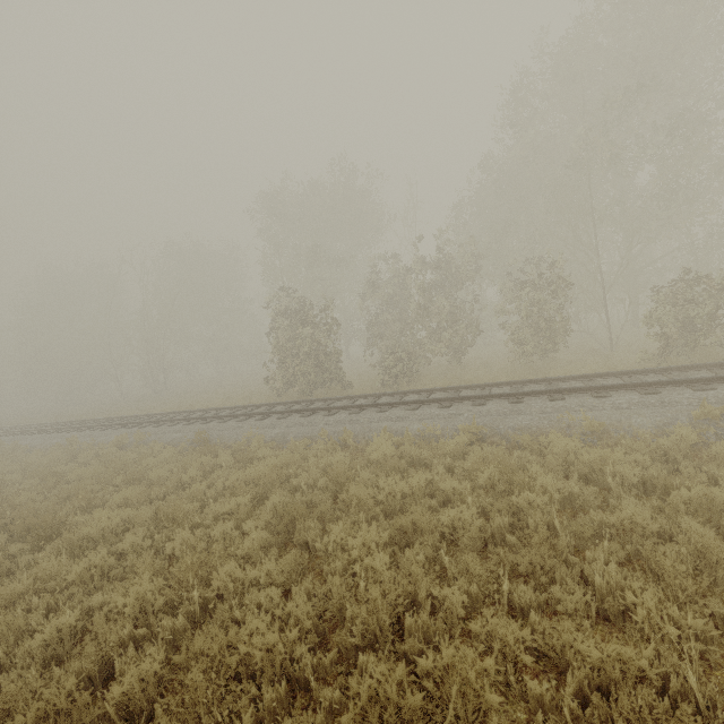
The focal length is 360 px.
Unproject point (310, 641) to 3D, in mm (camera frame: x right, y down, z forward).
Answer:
(-564, 3067, 3965)

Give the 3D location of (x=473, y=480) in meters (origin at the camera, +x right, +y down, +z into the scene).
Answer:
(2.16, 2.29, 7.00)

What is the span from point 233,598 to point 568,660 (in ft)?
12.9

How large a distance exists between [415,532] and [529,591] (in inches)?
80.6

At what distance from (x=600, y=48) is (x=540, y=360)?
17.6m

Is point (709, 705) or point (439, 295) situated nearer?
point (709, 705)

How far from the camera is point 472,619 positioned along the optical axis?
412 centimetres

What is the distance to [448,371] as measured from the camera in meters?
18.6

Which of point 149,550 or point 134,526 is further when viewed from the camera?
point 134,526

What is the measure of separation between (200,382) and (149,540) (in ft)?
114

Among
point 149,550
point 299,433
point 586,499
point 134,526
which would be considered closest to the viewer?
point 586,499

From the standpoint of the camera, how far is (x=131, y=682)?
354cm

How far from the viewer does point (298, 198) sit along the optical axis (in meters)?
30.1

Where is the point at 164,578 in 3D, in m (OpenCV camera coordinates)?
(-3.15, 3.46, 5.78)

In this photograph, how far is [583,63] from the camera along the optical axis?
17.9 metres

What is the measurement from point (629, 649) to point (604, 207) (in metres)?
19.4

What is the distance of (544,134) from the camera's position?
74.3 feet

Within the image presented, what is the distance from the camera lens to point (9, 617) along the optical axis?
4605 millimetres

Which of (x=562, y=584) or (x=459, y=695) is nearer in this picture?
(x=459, y=695)

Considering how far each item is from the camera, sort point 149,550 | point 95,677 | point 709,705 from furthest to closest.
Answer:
point 149,550
point 95,677
point 709,705

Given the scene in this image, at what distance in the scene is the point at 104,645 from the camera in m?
4.26

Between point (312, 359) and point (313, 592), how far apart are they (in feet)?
44.6

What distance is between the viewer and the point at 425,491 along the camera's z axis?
22.2ft
